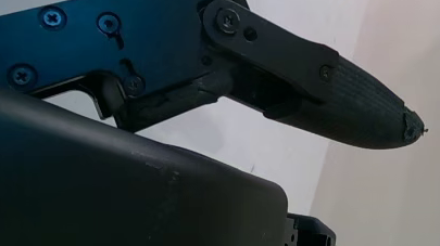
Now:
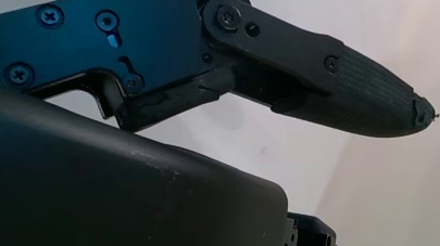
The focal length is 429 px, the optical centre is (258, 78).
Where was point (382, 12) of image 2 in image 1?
[346, 9]
